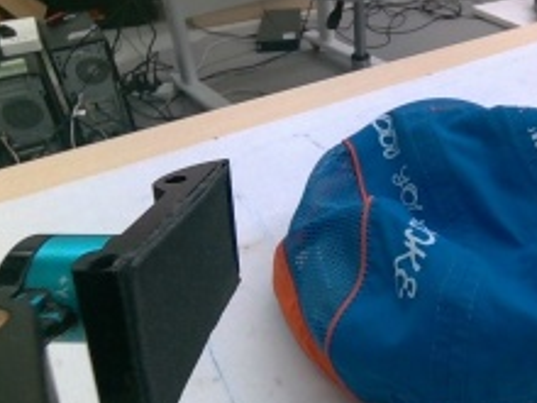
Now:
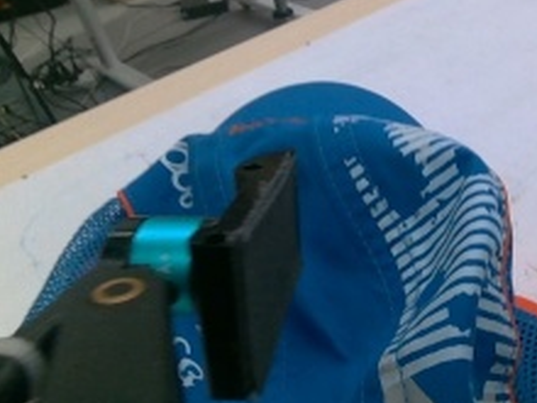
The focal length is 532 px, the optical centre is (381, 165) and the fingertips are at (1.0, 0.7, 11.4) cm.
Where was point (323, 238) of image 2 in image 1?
[505, 176]
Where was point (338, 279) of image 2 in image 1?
[517, 200]
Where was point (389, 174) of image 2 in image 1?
out of view
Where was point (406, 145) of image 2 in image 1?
out of view
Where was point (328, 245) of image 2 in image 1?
[509, 180]
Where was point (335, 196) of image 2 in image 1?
[519, 150]
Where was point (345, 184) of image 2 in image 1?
[527, 143]
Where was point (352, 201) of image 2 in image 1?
[531, 154]
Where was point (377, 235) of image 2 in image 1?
out of view
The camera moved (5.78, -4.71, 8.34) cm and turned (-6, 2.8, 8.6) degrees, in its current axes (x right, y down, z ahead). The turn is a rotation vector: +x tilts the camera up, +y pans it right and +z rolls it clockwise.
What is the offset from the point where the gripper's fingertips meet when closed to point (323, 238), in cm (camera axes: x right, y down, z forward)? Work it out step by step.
Same point in image 1: (505, 176)
Lens distortion: small
With the camera's turn undone = (505, 176) rotated by (6, -2.8, -8.6) degrees = (475, 104)
Parallax in x = 475 - 323 = 152 px
Pixels from centre = 475 - 381 = 94 px
Depth = (focal length × move right - pixels from centre × move ahead) / parallax = (532 × 5.78 - 94 × 8.34) / 152 = (3074.96 - 783.96) / 152 = 2291 / 152 = 15.1 cm
Right of the camera = (x - centre x) × depth / focal length = (323 - 381) × 15.1 / 532 = -1.6 cm
Down from the camera = (y - centre y) × depth / focal length = (238 - 165) × 15.1 / 532 = 2.1 cm
Offset = (right, down, depth) - fingertips = (-1.6, 2.1, 15.1) - (1.0, 0.7, 11.4) = (-2.6, 1.4, 3.7) cm
Is that point where the fingertips would close? no
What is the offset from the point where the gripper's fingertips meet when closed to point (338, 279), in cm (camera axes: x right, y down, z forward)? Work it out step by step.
Same point in image 1: (517, 200)
Lens distortion: small
With the camera's turn undone = (517, 200) rotated by (6, -2.8, -8.6) degrees = (489, 126)
Parallax in y = 126 - 279 = -153 px
Pixels from centre = 126 - 165 = -39 px
Depth = (focal length × move down - pixels from centre × move ahead) / parallax = (532 × (-4.71) - (-39) × 8.34) / (-153) = (-2505.72 - (-325.26)) / (-153) = -2180.46 / (-153) = 14.3 cm
Right of the camera = (x - centre x) × depth / focal length = (338 - 381) × 14.3 / 532 = -1.2 cm
Down from the camera = (y - centre y) × depth / focal length = (279 - 165) × 14.3 / 532 = 3.1 cm
Offset = (right, down, depth) - fingertips = (-1.2, 3.1, 14.3) - (1.0, 0.7, 11.4) = (-2.2, 2.4, 2.9) cm
Is that point where the fingertips would close? no
